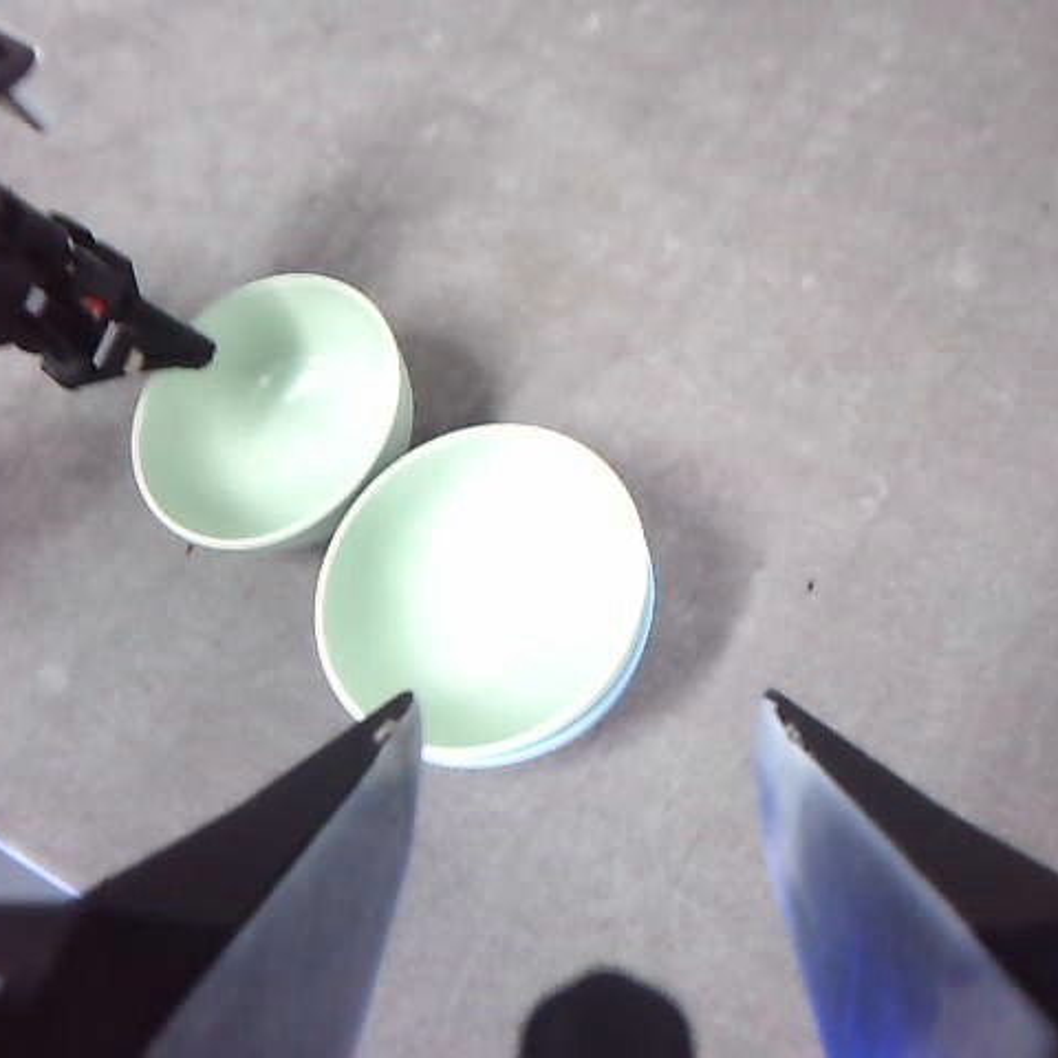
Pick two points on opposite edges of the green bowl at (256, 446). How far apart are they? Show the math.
Real size ≈ 13.7 cm
Opposite edges: (173, 529), (372, 302)
Size in pixels = √((372 - 173)² + (529 - 302)²) = 302 px
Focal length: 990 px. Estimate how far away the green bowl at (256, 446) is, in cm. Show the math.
Depth = focal length × real size / size in pixels = 990 × 13.7 / 302 = 44.9 cm
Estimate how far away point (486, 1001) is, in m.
0.382
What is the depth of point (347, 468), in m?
0.488
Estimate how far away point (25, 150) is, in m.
0.650
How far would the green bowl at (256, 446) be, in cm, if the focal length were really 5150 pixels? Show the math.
Depth = focal length × real size / size in pixels = 5150 × 13.7 / 302 = 233.6 cm
